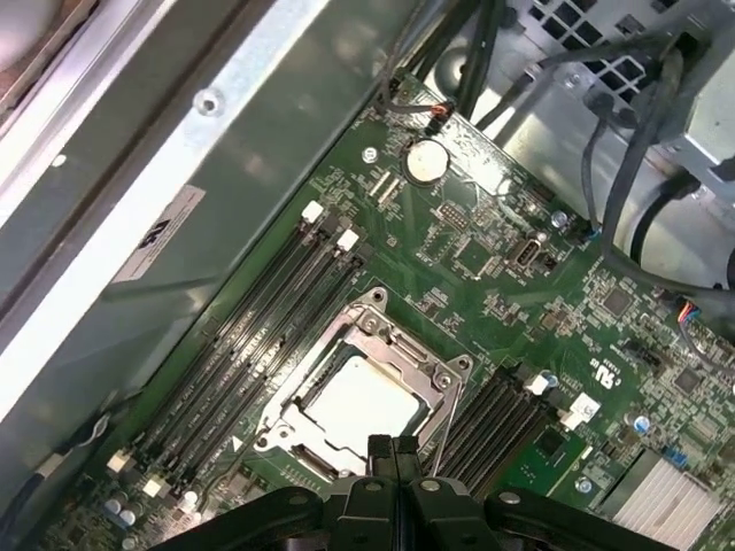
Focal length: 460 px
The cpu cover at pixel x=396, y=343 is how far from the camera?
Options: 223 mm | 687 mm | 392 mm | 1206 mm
223 mm
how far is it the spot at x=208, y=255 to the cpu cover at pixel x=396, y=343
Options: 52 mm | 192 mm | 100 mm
100 mm
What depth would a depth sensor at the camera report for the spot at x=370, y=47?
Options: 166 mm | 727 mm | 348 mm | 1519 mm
166 mm
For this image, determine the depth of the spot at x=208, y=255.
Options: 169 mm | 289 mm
169 mm
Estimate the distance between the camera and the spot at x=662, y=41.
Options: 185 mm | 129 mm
185 mm
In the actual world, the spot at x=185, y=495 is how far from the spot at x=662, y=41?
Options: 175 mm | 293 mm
293 mm
